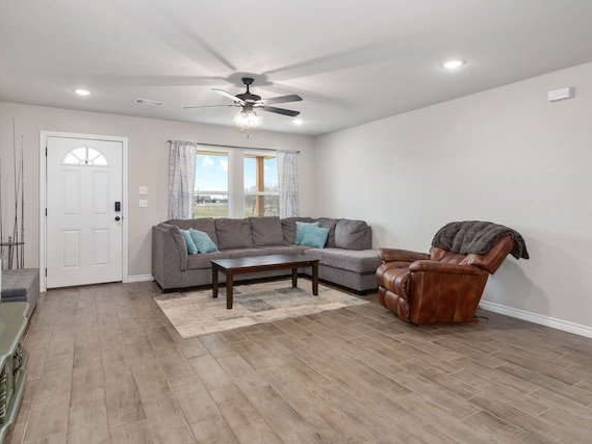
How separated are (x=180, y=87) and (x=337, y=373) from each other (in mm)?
3332

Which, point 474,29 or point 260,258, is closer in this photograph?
point 474,29

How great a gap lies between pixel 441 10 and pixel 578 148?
2.07 metres

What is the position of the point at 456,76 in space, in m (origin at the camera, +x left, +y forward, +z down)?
(-1.62, 3.73, -1.48)

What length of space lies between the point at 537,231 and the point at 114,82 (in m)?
4.66

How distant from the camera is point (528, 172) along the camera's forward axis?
12.5ft

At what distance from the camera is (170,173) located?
18.5ft

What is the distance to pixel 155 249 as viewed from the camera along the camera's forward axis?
5278 mm

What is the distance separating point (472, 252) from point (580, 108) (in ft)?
5.35

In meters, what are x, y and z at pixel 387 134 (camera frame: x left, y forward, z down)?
(-1.38, 5.54, -1.32)

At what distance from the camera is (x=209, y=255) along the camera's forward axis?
16.4 ft

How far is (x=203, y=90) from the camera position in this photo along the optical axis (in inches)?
163

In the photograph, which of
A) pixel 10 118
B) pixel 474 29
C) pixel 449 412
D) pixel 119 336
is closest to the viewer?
pixel 449 412

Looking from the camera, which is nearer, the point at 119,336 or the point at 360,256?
the point at 119,336

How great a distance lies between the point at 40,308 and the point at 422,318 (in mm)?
4146

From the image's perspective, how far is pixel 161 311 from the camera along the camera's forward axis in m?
3.98

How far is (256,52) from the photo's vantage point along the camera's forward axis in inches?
122

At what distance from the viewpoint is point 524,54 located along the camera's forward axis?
3181 mm

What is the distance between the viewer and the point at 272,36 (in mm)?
2816

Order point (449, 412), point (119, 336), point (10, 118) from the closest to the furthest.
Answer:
point (449, 412), point (119, 336), point (10, 118)

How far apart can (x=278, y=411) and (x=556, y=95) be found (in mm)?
3781

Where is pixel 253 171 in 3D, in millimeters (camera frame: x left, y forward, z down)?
(781, 6619, -927)
